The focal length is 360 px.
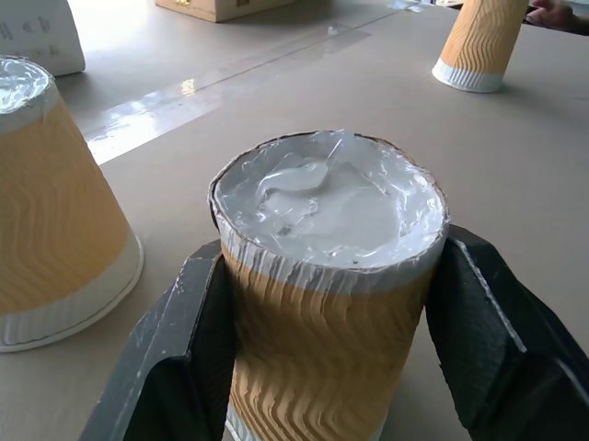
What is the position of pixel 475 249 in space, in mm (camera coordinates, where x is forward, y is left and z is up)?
(76, -38, -6)

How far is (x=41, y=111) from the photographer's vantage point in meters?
0.11

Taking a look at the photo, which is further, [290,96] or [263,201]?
[290,96]

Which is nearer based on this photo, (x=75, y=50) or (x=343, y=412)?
(x=343, y=412)

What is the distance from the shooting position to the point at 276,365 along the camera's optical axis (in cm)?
8.1

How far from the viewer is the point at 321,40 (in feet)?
1.48

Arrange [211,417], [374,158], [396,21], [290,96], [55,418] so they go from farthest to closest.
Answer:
[396,21] → [290,96] → [55,418] → [374,158] → [211,417]

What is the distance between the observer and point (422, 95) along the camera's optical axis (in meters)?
0.35

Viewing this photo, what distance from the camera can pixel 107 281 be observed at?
0.506 feet

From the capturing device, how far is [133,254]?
170 mm

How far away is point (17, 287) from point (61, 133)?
6.0cm

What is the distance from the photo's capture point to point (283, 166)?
9.9 cm

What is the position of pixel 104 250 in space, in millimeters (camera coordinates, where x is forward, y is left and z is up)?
(152, 80, -12)

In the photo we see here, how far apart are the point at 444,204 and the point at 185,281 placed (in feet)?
0.20

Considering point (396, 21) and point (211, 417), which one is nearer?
point (211, 417)

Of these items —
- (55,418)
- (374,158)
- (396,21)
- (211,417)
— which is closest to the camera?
(211,417)

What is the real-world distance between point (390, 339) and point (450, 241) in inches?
1.03

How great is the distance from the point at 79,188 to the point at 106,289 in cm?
4.6

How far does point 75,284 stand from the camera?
14.4cm

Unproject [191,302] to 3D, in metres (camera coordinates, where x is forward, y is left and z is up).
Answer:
(0.068, 0.019, -0.015)

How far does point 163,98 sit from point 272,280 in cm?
28.8

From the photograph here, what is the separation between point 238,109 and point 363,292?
0.26 m

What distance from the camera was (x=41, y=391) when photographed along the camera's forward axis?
12.7 centimetres
